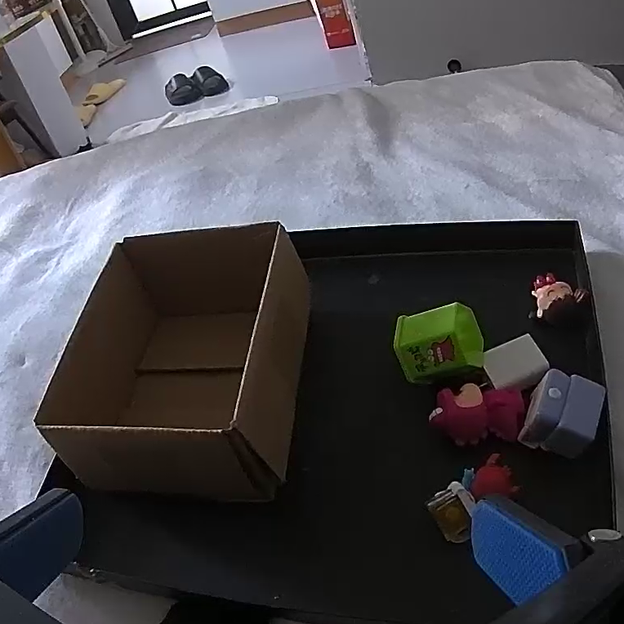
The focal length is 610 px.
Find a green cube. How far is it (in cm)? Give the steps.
Location: (439, 341)
Edge pixels: (395, 355), (480, 333)
Apparent size = √((480 - 395)² + (355 - 333)²) = 88 px
Actual size ≈ 5.9 cm
Distance from the camera = focal length · actual size / apparent size = 610 · 5.9 / 88 = 40.9 cm
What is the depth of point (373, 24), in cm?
149.0
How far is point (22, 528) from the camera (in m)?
0.100
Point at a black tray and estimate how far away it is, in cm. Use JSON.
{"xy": [340, 548], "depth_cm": 35.9}
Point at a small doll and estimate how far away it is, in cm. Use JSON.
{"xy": [557, 299], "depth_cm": 40.3}
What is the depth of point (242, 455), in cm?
34.7
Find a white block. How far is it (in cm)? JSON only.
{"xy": [516, 362], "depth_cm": 39.0}
